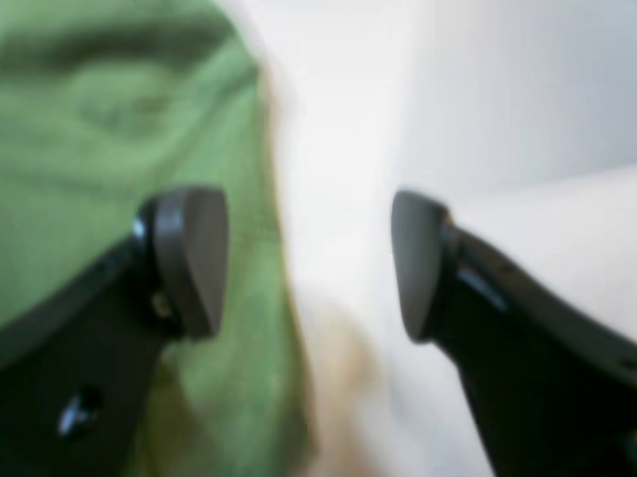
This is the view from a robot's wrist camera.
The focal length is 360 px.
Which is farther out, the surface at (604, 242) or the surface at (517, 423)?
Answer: The surface at (604, 242) is farther.
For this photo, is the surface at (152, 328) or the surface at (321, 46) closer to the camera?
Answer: The surface at (152, 328) is nearer.
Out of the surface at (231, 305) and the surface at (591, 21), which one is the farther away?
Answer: The surface at (591, 21) is deeper.
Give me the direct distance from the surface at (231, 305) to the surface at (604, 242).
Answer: About 7.4 inches apart.
